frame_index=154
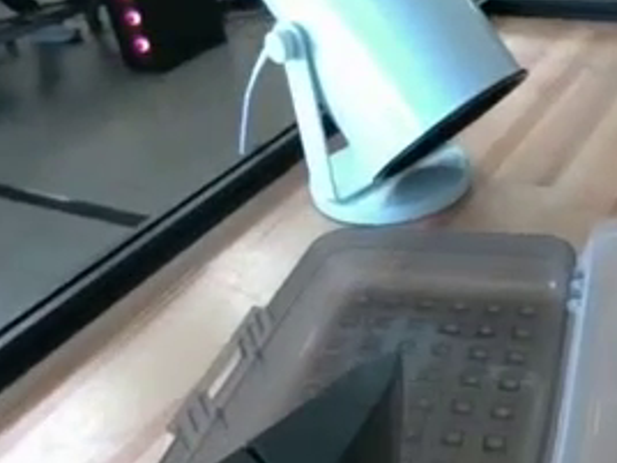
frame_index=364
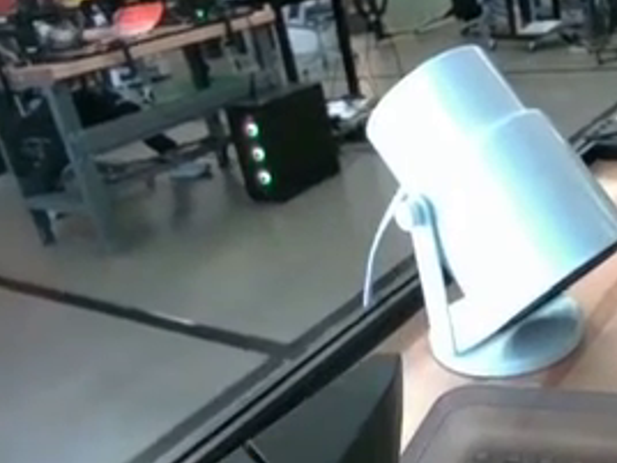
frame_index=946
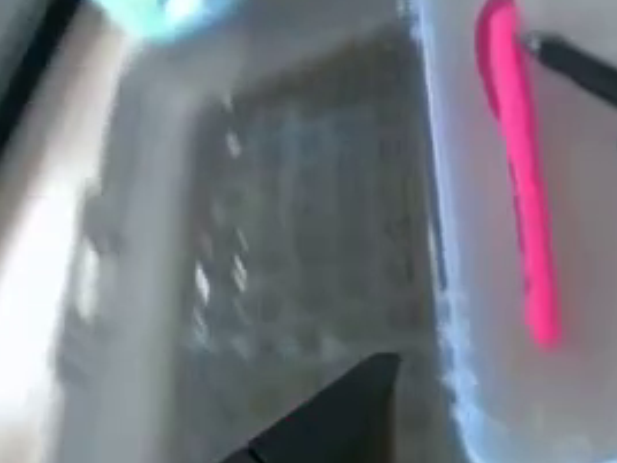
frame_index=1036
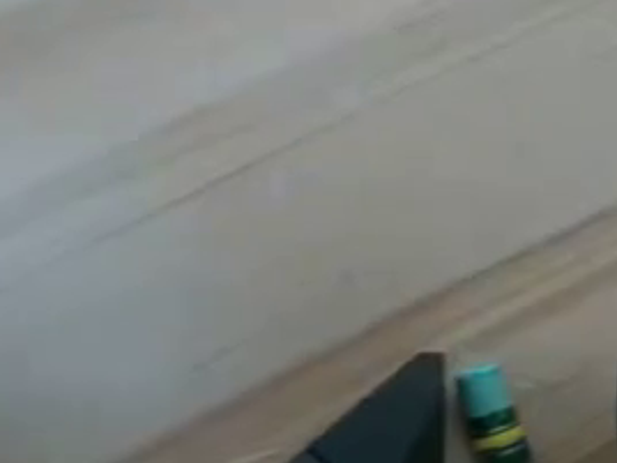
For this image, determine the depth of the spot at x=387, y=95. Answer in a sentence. It's 11.0 centimetres away.
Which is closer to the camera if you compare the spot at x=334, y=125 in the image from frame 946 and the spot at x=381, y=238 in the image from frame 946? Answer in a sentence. The spot at x=381, y=238 in the image from frame 946 sits closer.
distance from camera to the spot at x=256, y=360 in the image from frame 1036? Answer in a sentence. The spot at x=256, y=360 in the image from frame 1036 sits about 10.8 centimetres away.
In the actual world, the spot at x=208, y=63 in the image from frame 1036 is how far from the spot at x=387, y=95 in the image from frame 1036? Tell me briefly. Straight line: 2.6 centimetres.
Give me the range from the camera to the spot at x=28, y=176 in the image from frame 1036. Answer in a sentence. The camera is 11.1 centimetres from the spot at x=28, y=176 in the image from frame 1036.
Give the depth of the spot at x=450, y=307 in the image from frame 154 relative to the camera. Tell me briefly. Roughly 36.2 centimetres from the viewpoint.
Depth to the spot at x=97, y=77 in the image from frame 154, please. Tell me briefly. 405.7 centimetres, roughly.
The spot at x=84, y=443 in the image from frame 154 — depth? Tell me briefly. Maybe 34.2 centimetres.
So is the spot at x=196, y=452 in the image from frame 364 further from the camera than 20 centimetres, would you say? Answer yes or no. Yes
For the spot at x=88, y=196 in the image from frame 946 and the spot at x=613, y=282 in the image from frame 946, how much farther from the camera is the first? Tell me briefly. About 15.9 centimetres.
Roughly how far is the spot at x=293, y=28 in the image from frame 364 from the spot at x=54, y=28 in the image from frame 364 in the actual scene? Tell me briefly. Best guess: 191.0 centimetres.
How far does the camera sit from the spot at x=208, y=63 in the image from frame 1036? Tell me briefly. Close to 11.2 centimetres.
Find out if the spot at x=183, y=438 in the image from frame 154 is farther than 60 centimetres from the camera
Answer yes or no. No
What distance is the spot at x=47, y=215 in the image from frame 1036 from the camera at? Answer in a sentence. I'd say 11.1 centimetres.
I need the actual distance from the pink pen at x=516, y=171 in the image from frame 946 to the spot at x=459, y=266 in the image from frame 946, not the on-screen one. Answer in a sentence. It comes to 3.5 centimetres.
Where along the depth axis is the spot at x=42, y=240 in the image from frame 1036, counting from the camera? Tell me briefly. Roughly 11.0 centimetres from the viewpoint.
